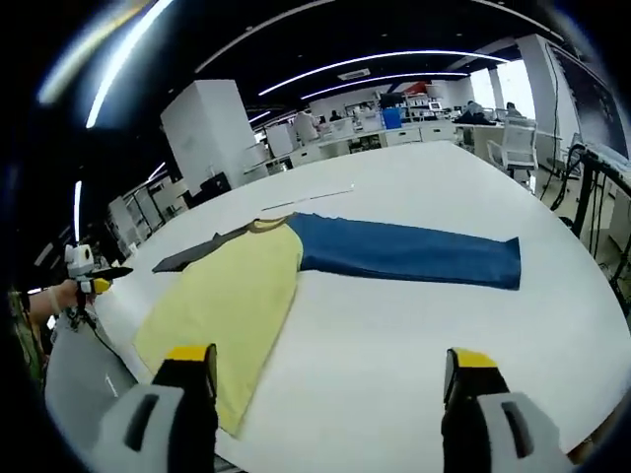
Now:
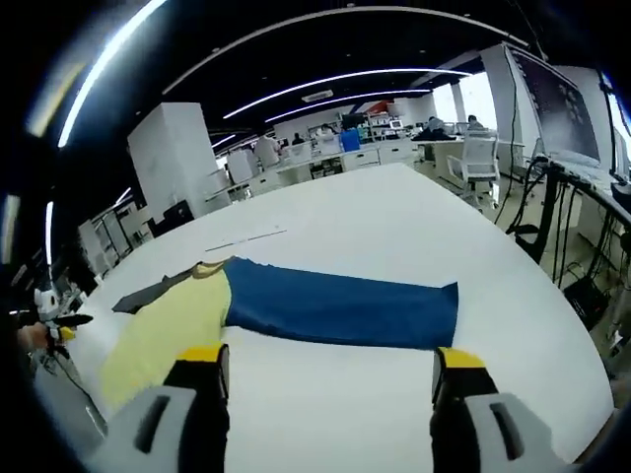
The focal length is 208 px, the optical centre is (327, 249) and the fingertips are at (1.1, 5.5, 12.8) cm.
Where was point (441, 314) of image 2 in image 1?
[507, 262]
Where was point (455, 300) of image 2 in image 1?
[517, 253]
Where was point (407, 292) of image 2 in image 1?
[476, 243]
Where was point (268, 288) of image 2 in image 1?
[342, 237]
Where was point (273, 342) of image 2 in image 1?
[353, 282]
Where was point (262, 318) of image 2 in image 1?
[342, 261]
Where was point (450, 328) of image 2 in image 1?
[517, 273]
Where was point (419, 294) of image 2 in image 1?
[486, 245]
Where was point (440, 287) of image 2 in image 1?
[503, 241]
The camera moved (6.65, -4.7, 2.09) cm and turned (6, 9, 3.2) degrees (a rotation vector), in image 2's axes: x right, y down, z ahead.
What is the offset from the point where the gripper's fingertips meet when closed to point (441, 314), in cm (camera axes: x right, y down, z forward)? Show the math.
Same point in image 1: (507, 262)
Lens distortion: too large to triangulate
Depth ≈ 19.5 cm
Right of the camera ≈ 12.4 cm
Down from the camera ≈ 7.0 cm
Offset = (right, down, depth) - fingertips = (12.4, 7.0, 19.5) - (1.1, 5.5, 12.8) = (11.3, 1.5, 6.7) cm
Is that point where the fingertips would close? no
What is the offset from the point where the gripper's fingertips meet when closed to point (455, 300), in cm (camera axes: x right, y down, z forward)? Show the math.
Same point in image 1: (517, 253)
Lens distortion: too large to triangulate
Depth ≈ 20.3 cm
Right of the camera ≈ 14.8 cm
Down from the camera ≈ 5.8 cm
Offset = (right, down, depth) - fingertips = (14.8, 5.8, 20.3) - (1.1, 5.5, 12.8) = (13.7, 0.3, 7.5) cm
Is that point where the fingertips would close? no
